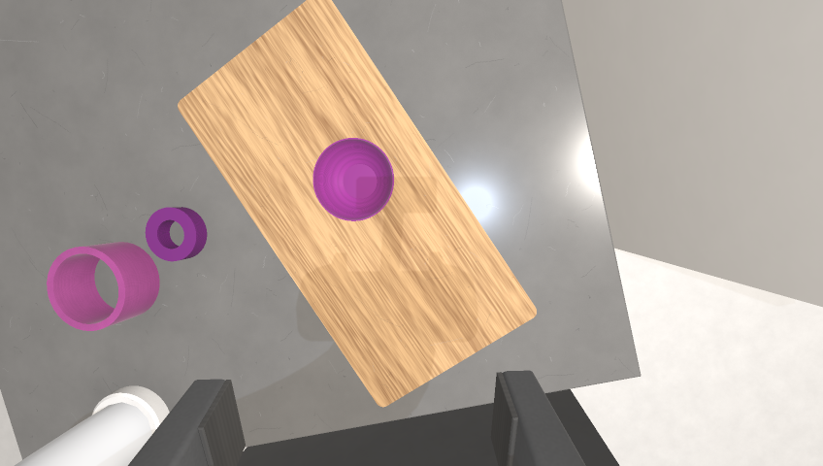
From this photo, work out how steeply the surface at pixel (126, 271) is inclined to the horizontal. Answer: 89°.
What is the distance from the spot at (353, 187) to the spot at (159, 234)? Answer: 9in.
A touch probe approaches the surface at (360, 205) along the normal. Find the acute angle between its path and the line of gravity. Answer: 40°.
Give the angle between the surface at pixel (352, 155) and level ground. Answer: 42°.
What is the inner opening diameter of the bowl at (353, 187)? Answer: 3in.
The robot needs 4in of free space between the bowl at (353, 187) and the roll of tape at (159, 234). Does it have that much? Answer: Yes.
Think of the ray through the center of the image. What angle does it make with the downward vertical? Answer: 7°.
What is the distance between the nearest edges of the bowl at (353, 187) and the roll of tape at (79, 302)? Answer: 9in.
